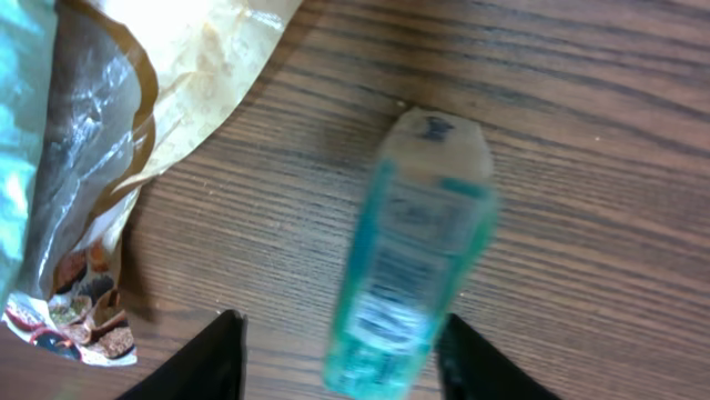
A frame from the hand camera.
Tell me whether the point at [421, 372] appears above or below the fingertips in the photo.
below

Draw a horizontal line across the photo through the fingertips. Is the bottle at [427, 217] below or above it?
above

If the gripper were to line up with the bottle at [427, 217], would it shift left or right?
right

